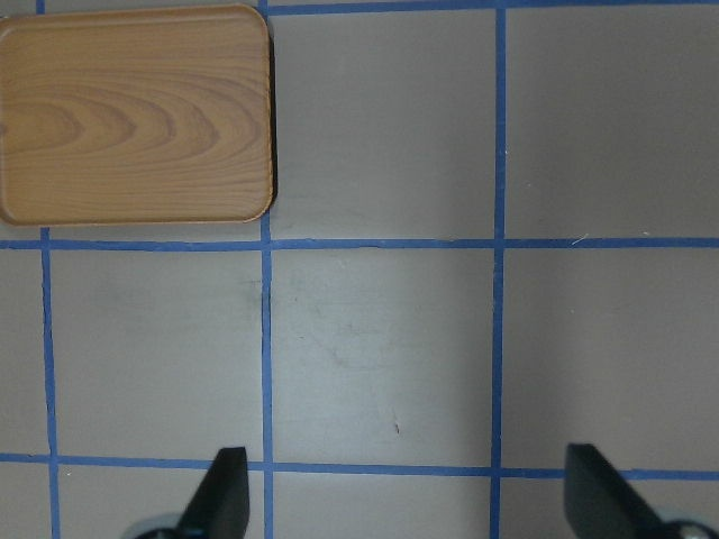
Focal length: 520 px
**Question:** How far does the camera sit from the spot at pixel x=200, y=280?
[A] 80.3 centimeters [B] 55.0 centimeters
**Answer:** B

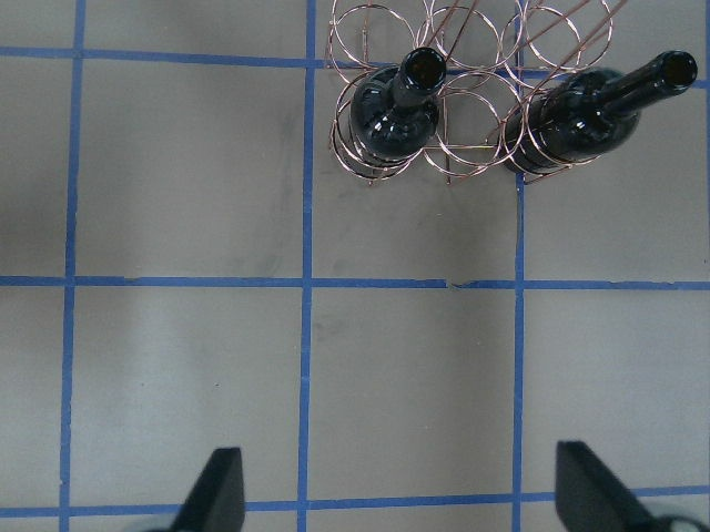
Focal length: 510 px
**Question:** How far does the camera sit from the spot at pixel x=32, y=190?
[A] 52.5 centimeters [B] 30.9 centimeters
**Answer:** A

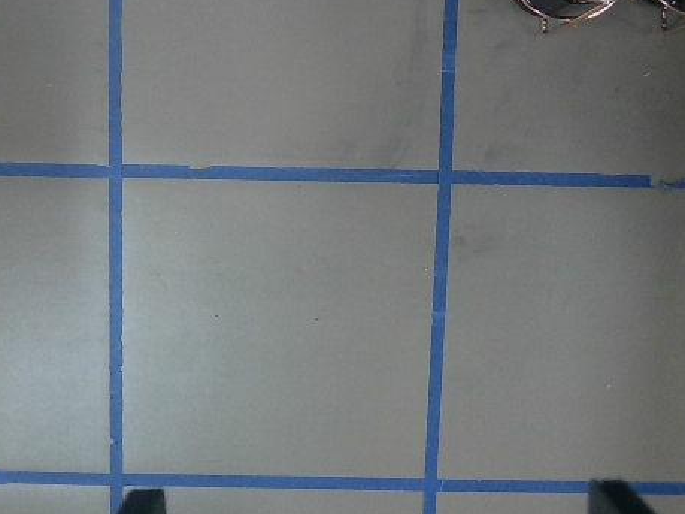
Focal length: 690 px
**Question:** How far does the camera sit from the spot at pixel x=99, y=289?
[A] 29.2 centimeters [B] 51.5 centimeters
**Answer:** B

